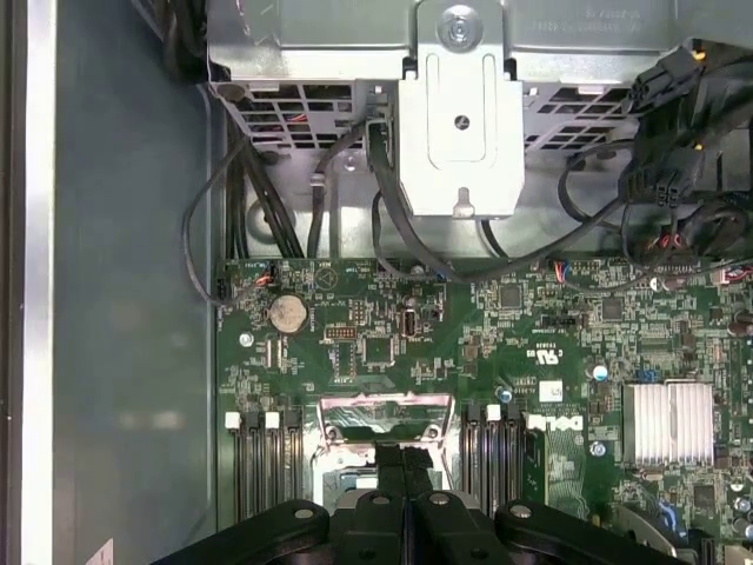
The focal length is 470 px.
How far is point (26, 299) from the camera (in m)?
0.11
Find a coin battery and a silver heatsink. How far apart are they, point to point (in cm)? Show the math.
Coin battery: at (285, 311), depth: about 25.2 cm
Silver heatsink: at (671, 421), depth: about 25.4 cm
Difference in the image plane: about 22.0 cm
Depth difference = 25.4 - 25.2 = 0.2 cm
Distance = sqrt(difference in the image plane^2 + depth difference^2) = sqrt(22.0^2 + 0.2^2) = 22.0 cm
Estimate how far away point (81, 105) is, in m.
0.14
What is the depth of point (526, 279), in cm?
26.2
